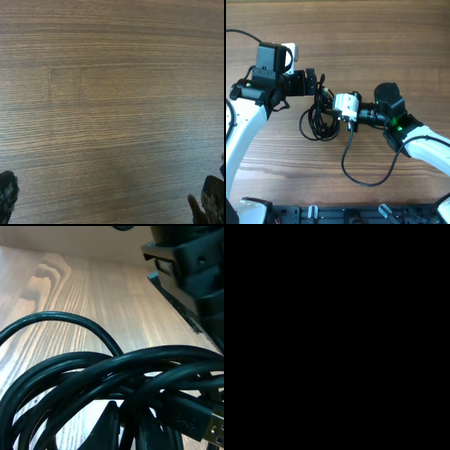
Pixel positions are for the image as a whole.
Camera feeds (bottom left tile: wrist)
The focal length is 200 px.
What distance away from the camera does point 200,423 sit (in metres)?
0.09

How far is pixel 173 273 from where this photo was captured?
9.3 centimetres

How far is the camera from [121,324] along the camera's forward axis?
44.3cm

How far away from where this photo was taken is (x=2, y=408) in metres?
0.10

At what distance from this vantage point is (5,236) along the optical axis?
682 mm

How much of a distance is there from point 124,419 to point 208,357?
0.162 ft

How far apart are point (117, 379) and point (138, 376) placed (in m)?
0.01

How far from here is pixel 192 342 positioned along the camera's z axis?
1.413 ft

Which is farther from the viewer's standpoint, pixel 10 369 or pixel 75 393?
pixel 10 369

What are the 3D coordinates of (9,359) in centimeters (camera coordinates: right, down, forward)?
(-15.8, 3.3, 32.7)

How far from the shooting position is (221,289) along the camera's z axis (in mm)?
76

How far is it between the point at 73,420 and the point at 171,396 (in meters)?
0.20

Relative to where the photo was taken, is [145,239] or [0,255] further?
[145,239]

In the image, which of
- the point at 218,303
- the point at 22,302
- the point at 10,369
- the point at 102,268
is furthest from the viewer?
the point at 102,268

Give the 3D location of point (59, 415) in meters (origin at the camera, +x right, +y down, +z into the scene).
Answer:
(-0.024, 0.035, 0.094)

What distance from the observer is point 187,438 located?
10.28 inches

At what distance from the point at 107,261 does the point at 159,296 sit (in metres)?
0.27
